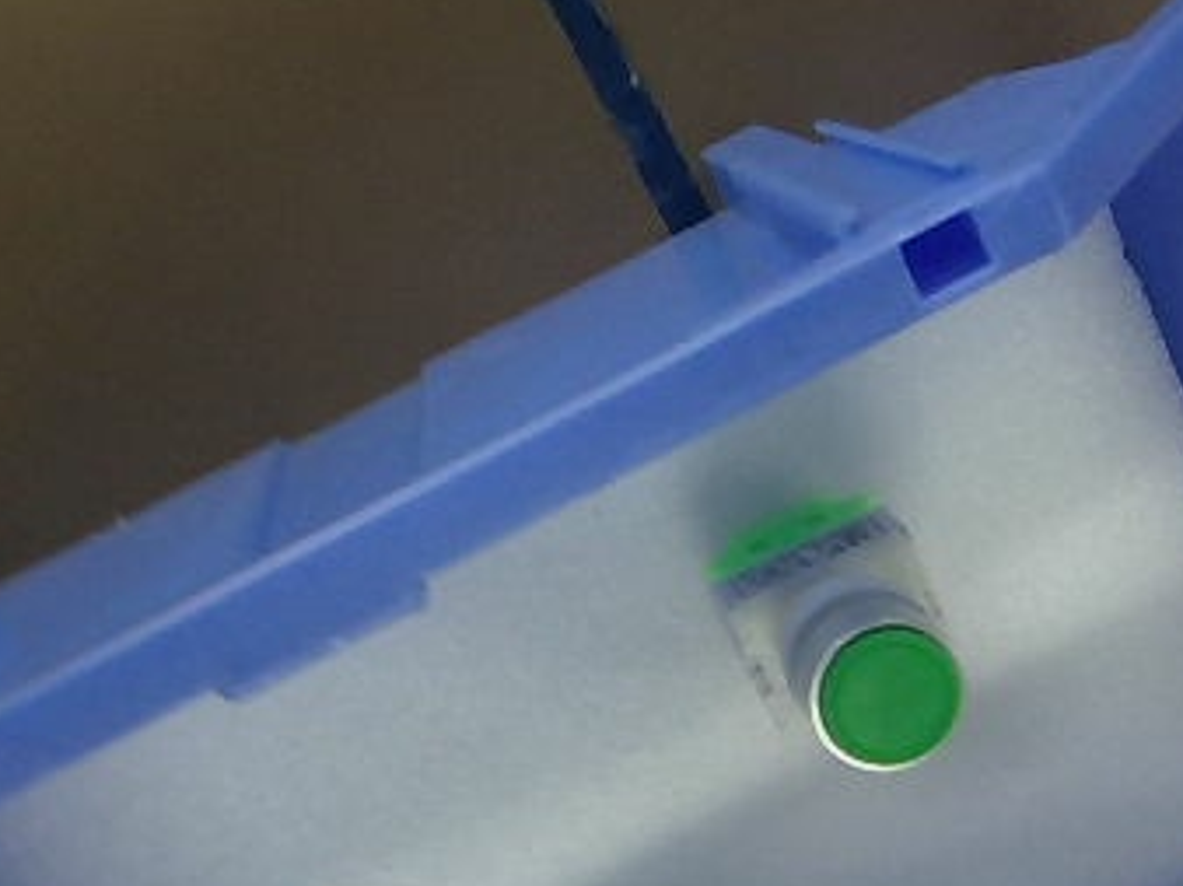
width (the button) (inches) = 1.1
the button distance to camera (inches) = 12.2
